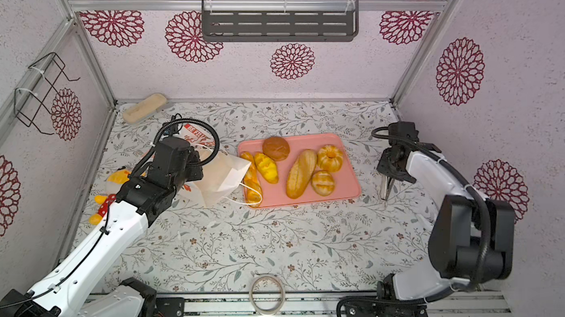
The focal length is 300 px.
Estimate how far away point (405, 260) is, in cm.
84.2
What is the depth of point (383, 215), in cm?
92.7
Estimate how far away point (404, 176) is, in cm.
81.9
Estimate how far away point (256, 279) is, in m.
0.796
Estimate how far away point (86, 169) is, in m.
1.090
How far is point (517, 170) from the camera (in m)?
0.746
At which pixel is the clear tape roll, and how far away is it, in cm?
(282, 286), 78.0 cm
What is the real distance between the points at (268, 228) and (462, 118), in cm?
68.4
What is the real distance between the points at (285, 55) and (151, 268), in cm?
83.8
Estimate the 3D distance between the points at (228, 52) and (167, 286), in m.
0.784
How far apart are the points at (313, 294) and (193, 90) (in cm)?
84.5
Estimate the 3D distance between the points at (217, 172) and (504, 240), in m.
0.689
